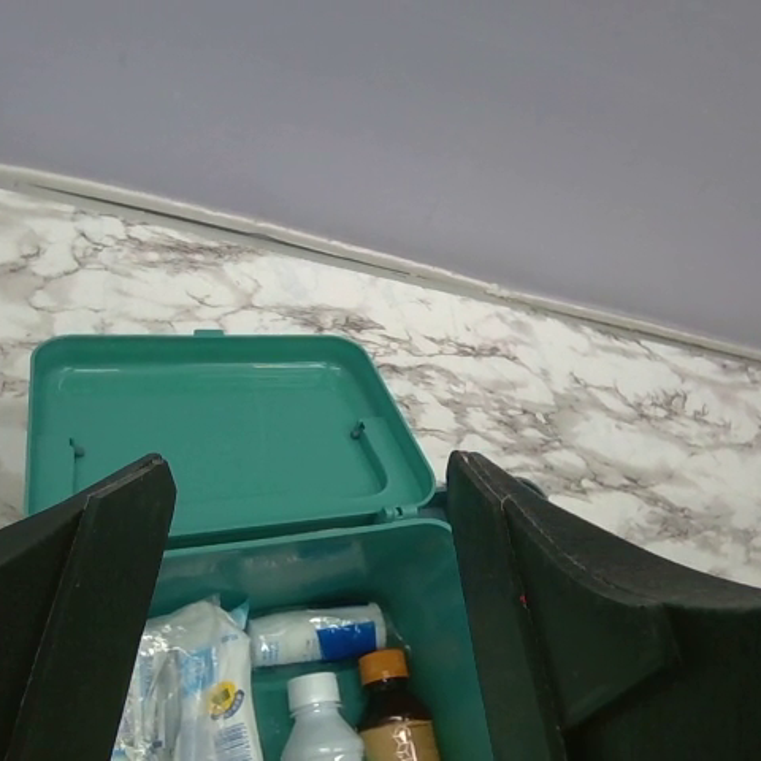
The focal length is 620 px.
Question: Is the brown bottle near 393,722 leftward or rightward of the gripper?
1) left
2) right
Answer: 2

Question: Hey, is the white bottle near 321,722 within 38 centimeters of your fingertips right now?
1) No
2) Yes
Answer: 2

